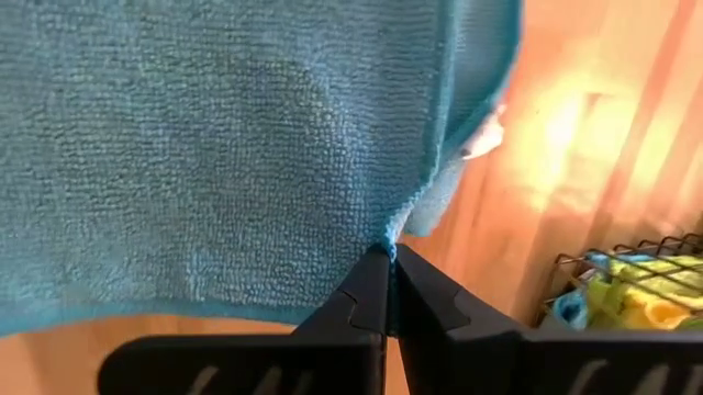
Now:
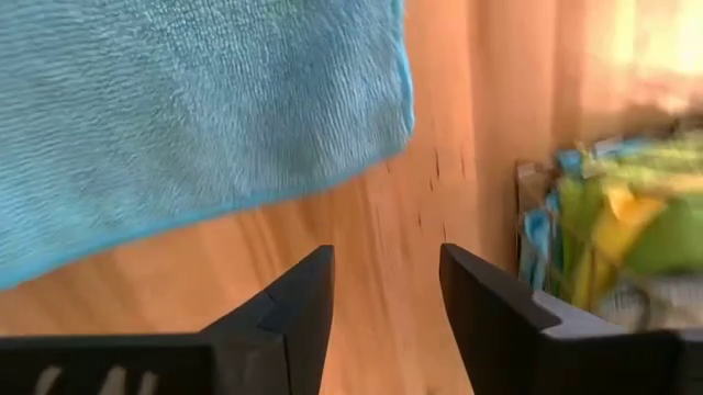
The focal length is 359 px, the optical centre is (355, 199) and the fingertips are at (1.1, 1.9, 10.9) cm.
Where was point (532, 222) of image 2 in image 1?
[567, 306]
